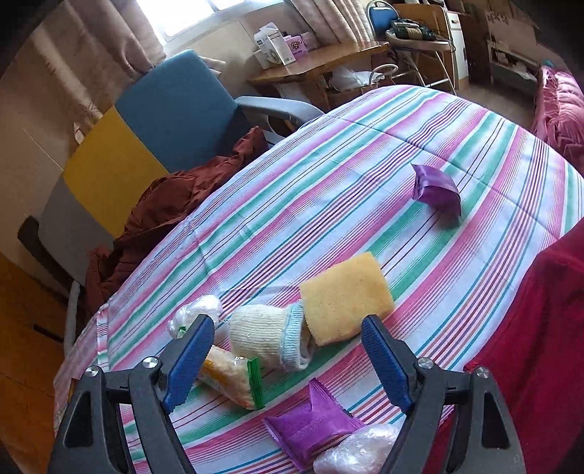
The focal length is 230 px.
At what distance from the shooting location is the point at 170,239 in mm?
375

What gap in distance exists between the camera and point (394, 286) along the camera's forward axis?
180mm

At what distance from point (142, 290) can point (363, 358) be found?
14.42 inches

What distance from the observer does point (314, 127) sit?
36.8 centimetres

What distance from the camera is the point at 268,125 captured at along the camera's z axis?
3.492 feet

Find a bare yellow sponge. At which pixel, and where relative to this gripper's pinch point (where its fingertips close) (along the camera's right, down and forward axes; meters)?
(347,296), offset (0.043, -0.006, 0.028)

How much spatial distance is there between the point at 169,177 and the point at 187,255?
0.837 feet

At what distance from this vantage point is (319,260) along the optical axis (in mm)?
228

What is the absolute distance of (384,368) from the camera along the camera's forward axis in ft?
0.261

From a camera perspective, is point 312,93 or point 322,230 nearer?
point 322,230

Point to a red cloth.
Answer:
[548,327]

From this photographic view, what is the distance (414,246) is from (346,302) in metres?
0.095

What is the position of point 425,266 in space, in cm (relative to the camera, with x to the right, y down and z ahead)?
(12.5, 1.1, 17.5)

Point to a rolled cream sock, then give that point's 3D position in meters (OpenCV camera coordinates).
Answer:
[266,337], at (-0.016, 0.063, 0.164)

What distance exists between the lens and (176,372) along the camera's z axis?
0.228 feet

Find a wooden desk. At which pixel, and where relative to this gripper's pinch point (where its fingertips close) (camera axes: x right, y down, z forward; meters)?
(321, 68), offset (0.116, -0.672, 0.431)

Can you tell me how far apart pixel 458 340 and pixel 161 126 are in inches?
38.07

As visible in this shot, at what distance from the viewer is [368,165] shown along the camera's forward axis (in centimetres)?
26.5

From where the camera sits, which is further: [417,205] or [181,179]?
[181,179]

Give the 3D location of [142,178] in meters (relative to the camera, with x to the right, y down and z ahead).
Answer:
(-0.562, -0.299, 0.709)

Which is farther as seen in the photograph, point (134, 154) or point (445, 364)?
point (134, 154)
